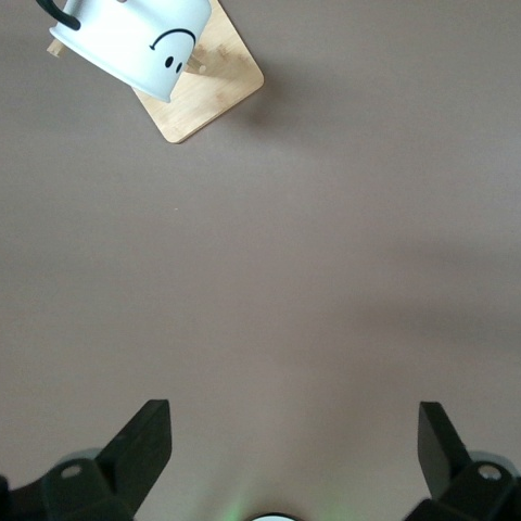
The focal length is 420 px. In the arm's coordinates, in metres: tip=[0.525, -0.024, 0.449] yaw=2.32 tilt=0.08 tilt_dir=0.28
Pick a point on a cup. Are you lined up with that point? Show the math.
Cup: pixel (140, 40)
Going straight down, the gripper lands at: (325, 258)
Gap right in the image ≈ -0.123 m
Gap up in the image ≈ 0.203 m
Image right, in the arm's axes = (cos(yaw), sin(yaw)) = (cos(2.32), sin(2.32)) = (-0.681, 0.732)
Image up, in the arm's axes = (-sin(yaw), cos(yaw)) = (-0.732, -0.681)
Move = gap right × image right + gap up × image up = -0.123 × (-0.681, 0.732) + 0.203 × (-0.732, -0.681) = (-0.065, -0.228) m
New position = tip + move = (0.525, -0.024) + (-0.065, -0.228) = (0.460, -0.252) m
Length of the move = √((-0.065)² + (-0.228)²) = 0.237 m
Lined up (within 0.02 m)? 0.237 ≥ 0.02, so no
